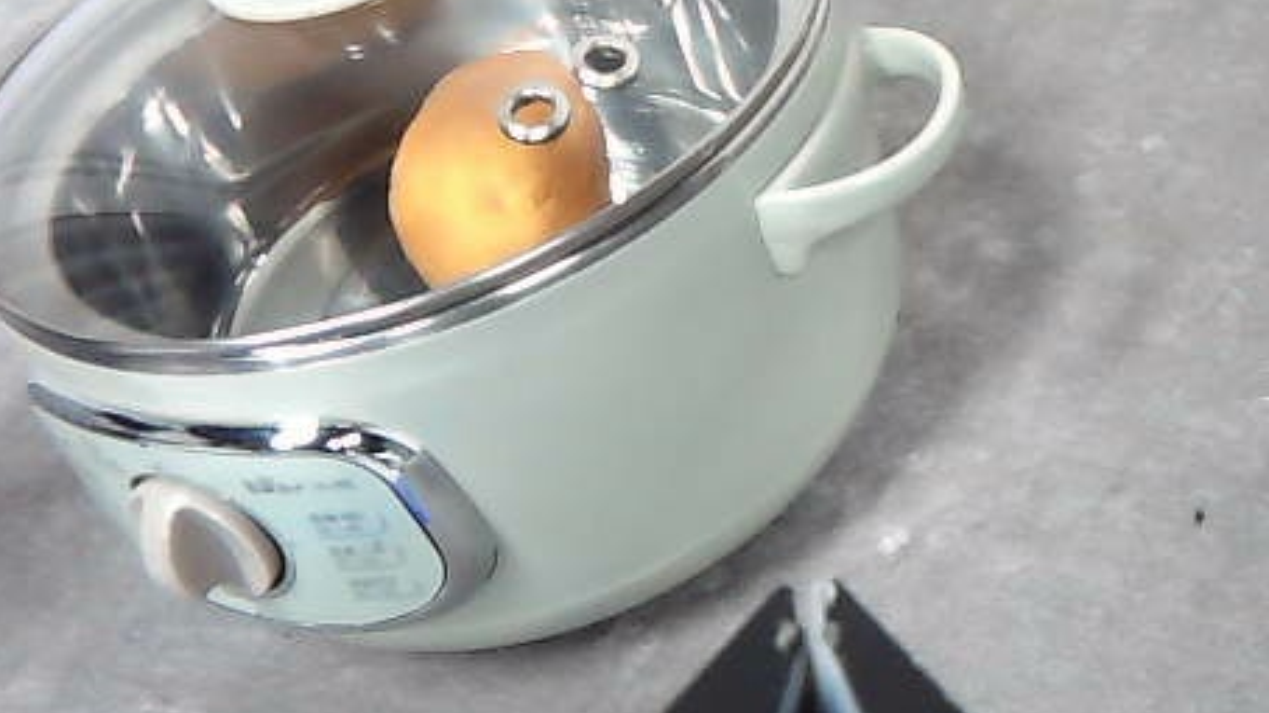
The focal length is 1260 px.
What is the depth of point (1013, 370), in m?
0.405
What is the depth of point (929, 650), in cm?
34.3
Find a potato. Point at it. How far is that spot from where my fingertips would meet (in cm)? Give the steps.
Where the fingertips would meet: pixel (809, 616), depth ~ 13.4 cm
Potato: pixel (496, 169), depth ~ 35.2 cm
Ahead = object depth - fingertip depth = 35.2 - 13.4 = 21.8 cm
Right of the fingertips ~ -8.8 cm
Down from the fingertips ~ -8.3 cm
Distance = sqrt(ahead**2 + right**2 + down**2) = sqrt(21.8**2 + (-8.8)**2 + (-8.3)**2) = 24.9 cm
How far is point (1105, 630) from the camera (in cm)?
33.7
